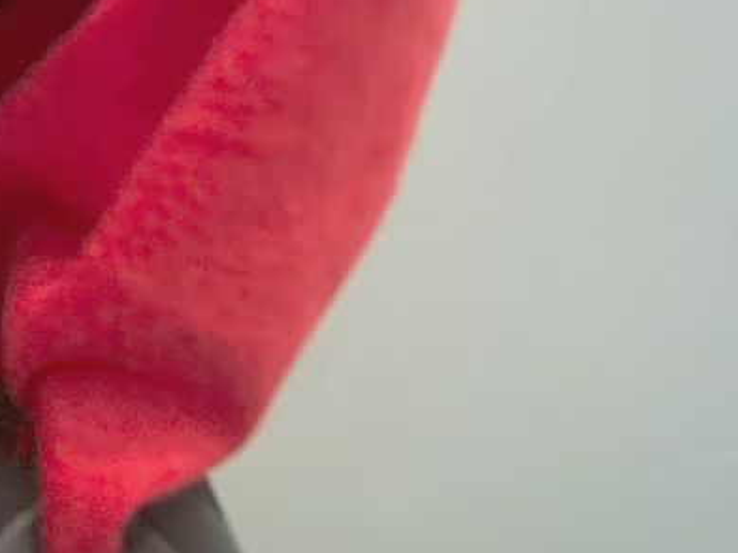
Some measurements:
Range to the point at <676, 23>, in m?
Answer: Roughly 0.531 m.
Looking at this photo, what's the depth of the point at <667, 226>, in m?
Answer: The depth is 0.567 m.
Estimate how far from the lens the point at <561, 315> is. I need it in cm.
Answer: It's 58.4 cm away.
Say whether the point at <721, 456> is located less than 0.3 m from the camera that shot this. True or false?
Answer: false
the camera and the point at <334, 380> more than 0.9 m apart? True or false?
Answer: false
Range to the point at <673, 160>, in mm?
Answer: The point at <673, 160> sits about 555 mm away.
